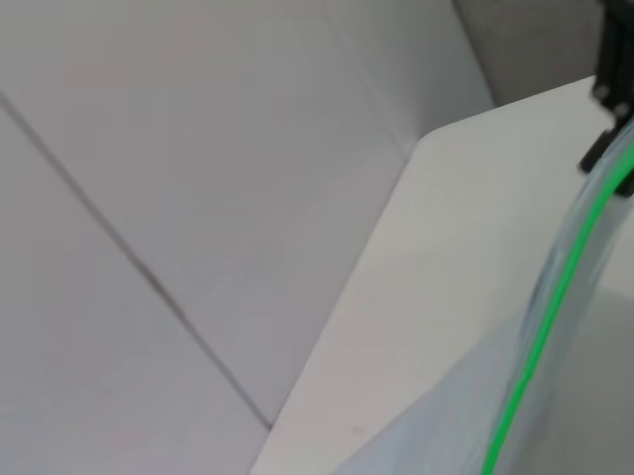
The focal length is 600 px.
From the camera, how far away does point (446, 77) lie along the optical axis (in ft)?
2.856

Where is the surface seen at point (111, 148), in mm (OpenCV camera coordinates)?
(-132, -61, 402)

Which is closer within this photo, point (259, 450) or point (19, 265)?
point (19, 265)

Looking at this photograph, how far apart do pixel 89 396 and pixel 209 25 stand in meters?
0.311

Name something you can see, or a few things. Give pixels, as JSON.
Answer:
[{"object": "zipper", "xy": [554, 307]}]

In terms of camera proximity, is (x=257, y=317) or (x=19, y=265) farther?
(x=257, y=317)

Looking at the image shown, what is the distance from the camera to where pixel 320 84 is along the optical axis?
2.011 ft

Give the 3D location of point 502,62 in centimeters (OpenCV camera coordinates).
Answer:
(30.6, -28.3, 96.9)

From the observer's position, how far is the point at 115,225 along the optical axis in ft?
1.277

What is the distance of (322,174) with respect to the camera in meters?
0.594

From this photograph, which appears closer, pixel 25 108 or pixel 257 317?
pixel 25 108

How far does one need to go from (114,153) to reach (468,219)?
33.2 cm

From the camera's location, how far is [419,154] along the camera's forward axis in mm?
743

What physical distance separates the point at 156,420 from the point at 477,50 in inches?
31.66

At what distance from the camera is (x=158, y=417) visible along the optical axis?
393 mm

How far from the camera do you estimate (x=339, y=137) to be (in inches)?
24.68

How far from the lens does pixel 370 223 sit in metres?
0.651

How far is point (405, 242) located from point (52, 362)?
1.185 ft
